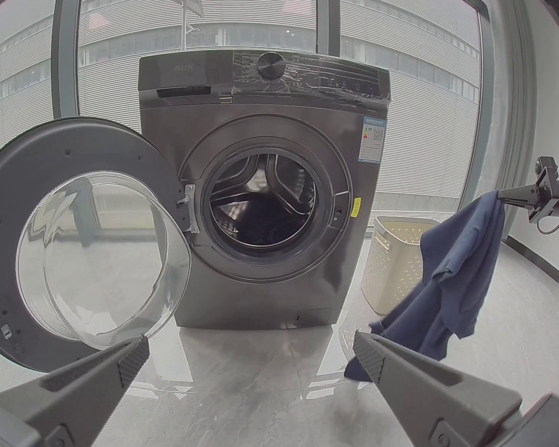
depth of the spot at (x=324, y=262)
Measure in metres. Roughly 0.636m.
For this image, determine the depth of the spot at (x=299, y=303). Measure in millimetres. It's about 691mm away.
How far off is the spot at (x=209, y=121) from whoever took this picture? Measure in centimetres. I'd say 43.2cm.
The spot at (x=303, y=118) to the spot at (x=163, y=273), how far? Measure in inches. 17.9in
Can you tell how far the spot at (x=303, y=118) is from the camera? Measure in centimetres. The depth is 46.2cm.
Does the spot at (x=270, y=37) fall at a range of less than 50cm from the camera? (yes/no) No.
